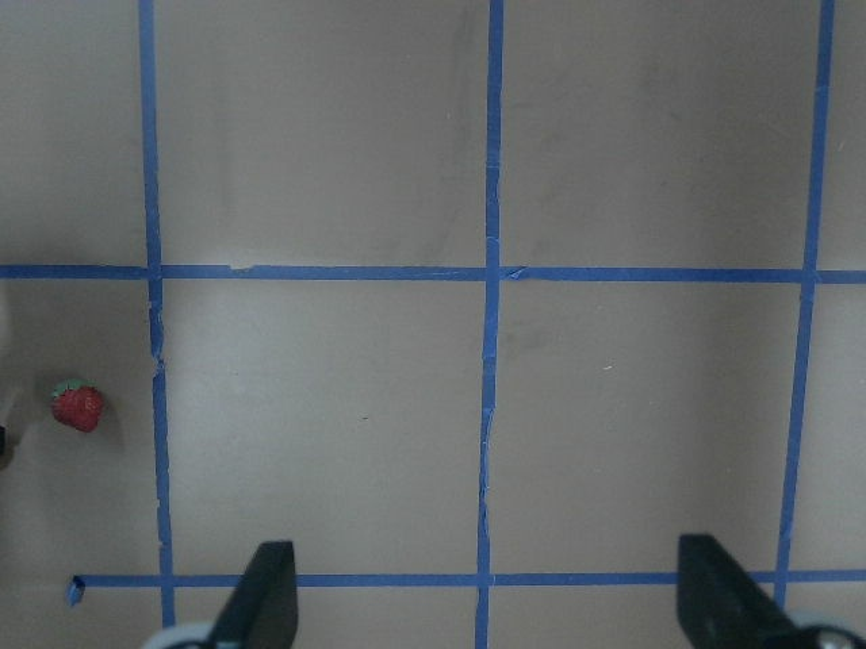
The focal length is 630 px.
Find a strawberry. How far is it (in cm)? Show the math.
Position in the image: (76, 406)
Edges: (68, 425), (85, 384)
Apparent size = √((85 − 68)² + (425 − 384)²) = 44 px
Actual size ≈ 3.0 cm
Depth = focal length × actual size / apparent size = 630 × 3.0 / 44 = 43.0 cm
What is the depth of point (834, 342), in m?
0.47
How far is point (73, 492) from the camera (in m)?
0.47
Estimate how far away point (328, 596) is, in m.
0.48
